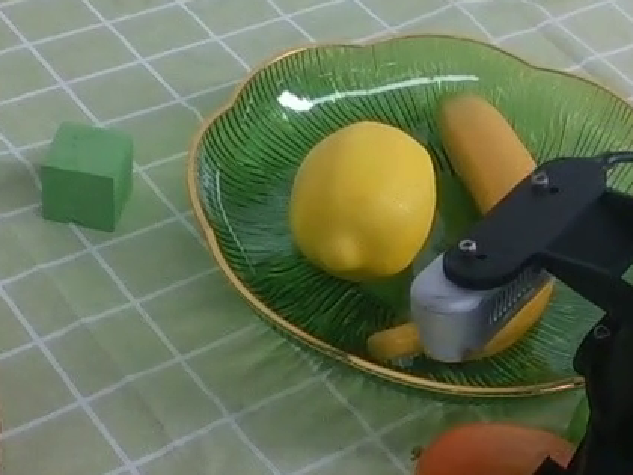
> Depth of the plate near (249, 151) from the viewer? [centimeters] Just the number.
67.0
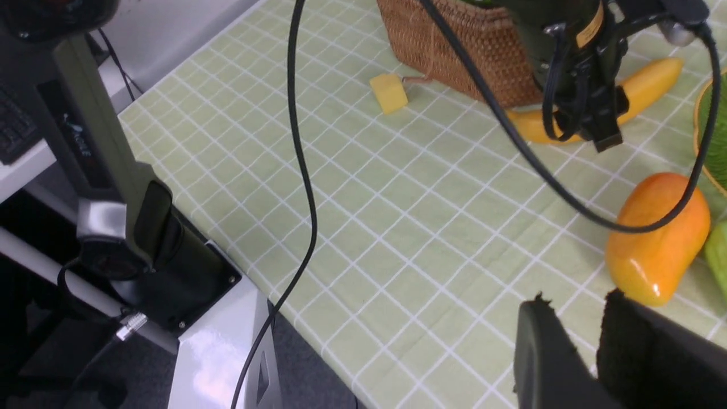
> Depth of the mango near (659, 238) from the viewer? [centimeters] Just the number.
39.8
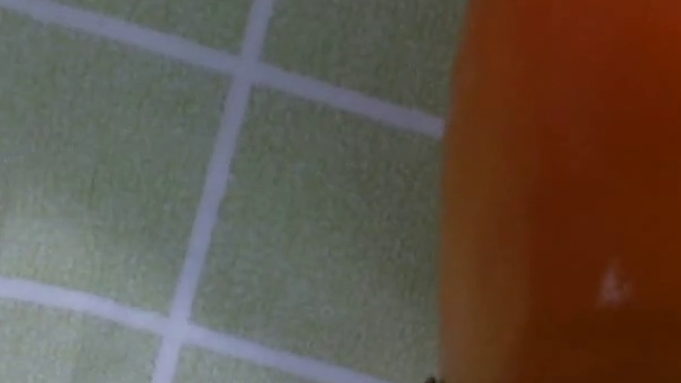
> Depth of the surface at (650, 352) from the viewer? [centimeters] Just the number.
9.4
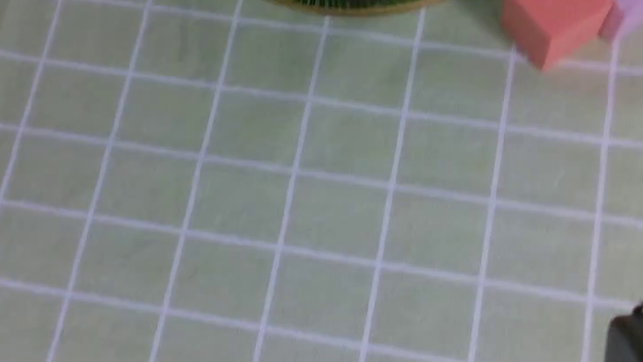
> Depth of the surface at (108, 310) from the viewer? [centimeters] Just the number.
38.1
